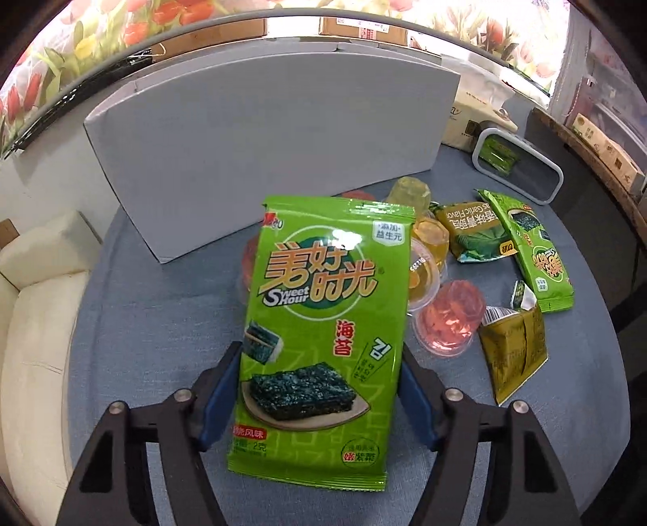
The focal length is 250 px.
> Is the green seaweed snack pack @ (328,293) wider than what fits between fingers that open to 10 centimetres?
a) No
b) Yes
a
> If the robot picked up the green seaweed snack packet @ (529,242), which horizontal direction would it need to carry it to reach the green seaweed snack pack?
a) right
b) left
b
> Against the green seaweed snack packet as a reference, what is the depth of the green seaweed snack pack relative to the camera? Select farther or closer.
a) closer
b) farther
a
